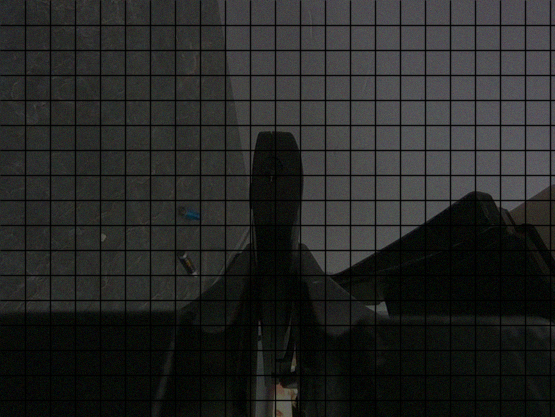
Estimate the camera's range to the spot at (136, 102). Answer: 32.5 centimeters
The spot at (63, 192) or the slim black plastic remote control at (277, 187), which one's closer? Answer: the slim black plastic remote control at (277, 187)
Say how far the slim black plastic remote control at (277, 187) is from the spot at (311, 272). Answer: 3.7 centimeters
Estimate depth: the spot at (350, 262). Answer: 80.8 centimeters
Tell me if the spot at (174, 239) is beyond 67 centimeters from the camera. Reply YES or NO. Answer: NO
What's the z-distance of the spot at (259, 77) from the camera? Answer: 67.8 centimeters
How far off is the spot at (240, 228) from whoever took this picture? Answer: 64.0 centimeters
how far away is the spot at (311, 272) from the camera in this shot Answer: 11.2 centimeters
